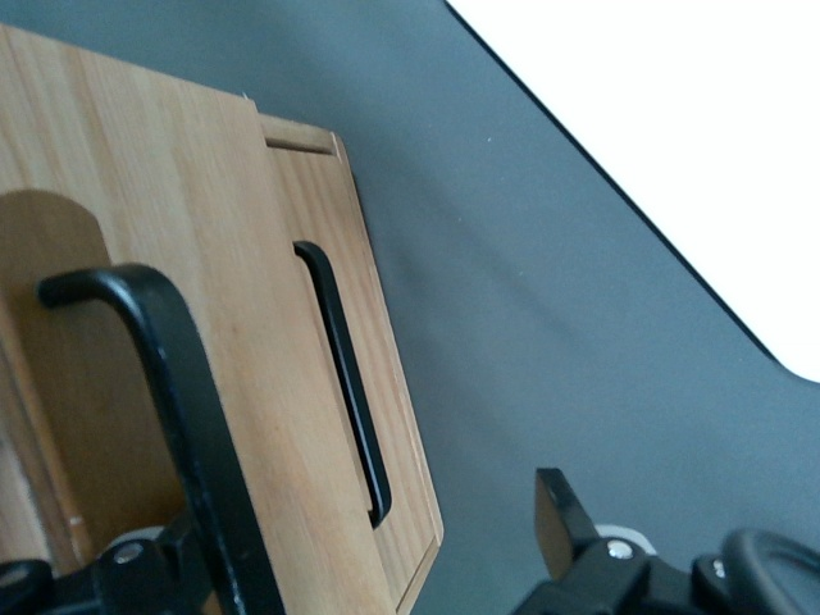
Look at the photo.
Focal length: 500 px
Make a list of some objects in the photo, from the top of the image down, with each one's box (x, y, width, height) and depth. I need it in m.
1. white board: [448, 0, 372, 382]; 0.292 m
2. wooden drawer box: [0, 27, 443, 587]; 0.148 m

